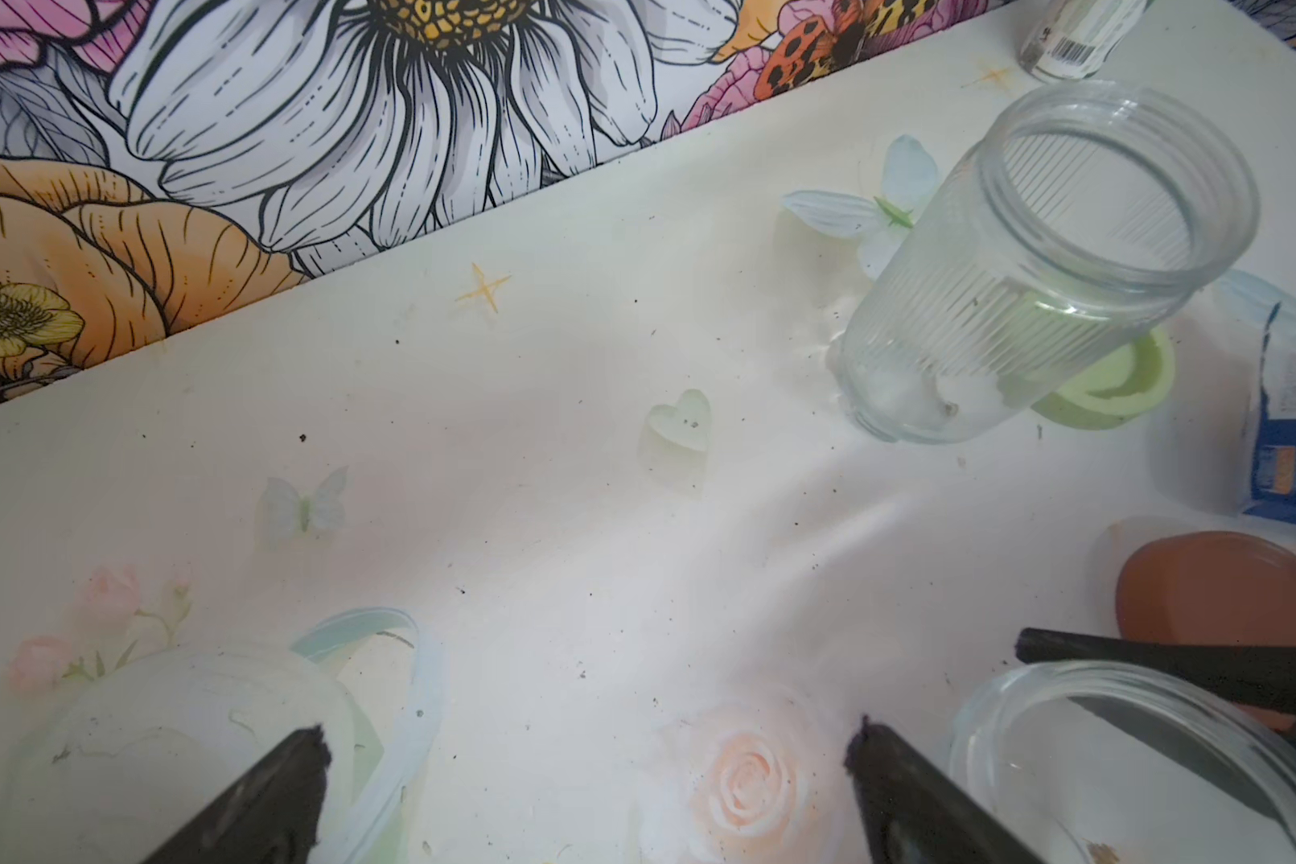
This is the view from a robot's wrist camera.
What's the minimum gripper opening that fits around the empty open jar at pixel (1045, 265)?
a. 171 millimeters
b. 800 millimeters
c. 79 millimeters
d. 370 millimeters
c
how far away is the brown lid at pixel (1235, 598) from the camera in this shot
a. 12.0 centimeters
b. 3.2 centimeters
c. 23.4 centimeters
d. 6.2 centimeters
c
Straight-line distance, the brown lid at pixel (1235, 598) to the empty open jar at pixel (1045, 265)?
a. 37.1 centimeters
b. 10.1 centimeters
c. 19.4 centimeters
c
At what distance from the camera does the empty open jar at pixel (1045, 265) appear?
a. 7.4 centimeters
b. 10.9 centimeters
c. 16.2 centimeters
c
